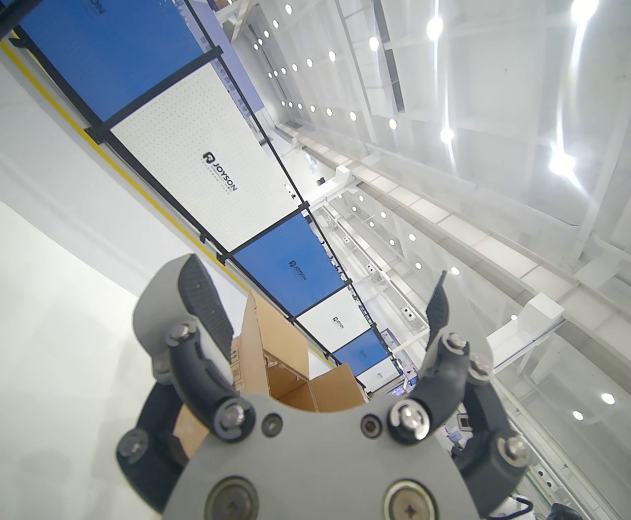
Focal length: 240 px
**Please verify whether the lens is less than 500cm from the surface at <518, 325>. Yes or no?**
No

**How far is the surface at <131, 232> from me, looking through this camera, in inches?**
~61.9in

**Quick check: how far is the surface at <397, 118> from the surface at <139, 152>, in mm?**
~9677mm

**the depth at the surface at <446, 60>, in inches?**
~255.1in

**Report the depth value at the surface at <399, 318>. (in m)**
~9.960m

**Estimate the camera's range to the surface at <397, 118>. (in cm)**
~913.2cm

